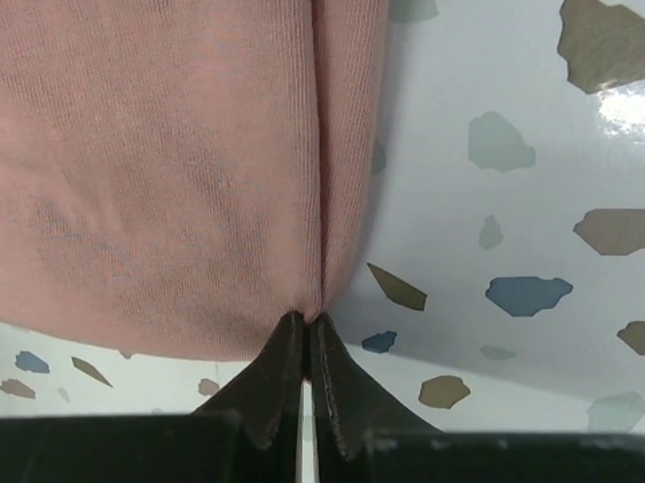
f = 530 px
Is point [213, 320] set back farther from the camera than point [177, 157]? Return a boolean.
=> True
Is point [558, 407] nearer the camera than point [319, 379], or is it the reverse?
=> Point [319, 379].
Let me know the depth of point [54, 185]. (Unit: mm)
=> 139 millimeters.
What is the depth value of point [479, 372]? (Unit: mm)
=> 143 millimeters.
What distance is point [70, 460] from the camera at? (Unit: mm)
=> 31 millimeters.
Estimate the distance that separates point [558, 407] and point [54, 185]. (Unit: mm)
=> 149 millimeters.
